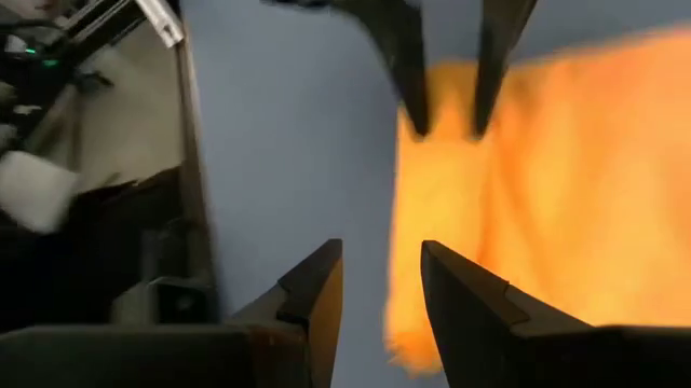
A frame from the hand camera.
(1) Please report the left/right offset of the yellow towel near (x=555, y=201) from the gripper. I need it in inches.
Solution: right: 3.6 inches
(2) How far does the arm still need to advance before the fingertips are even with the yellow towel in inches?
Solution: 2.4 inches
